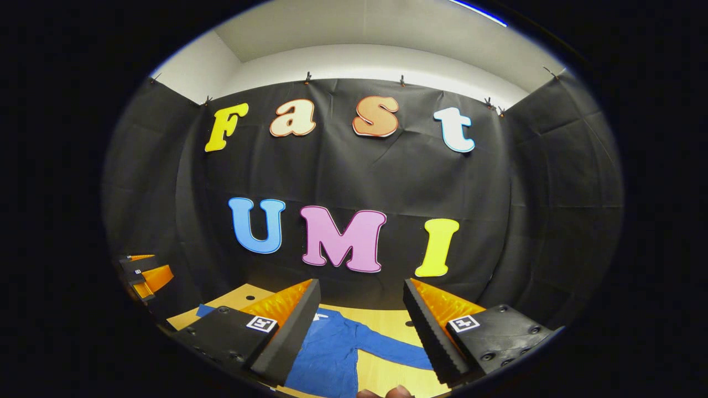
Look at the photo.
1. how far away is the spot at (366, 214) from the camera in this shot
647 millimeters from the camera.
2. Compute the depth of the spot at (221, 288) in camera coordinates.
Close to 694 millimeters.
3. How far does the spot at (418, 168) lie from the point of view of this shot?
It's roughly 640 millimeters from the lens.
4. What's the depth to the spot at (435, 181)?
I'd estimate 638 millimeters.
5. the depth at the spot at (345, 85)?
I'd estimate 649 millimeters.
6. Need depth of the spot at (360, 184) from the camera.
646 millimeters, roughly.
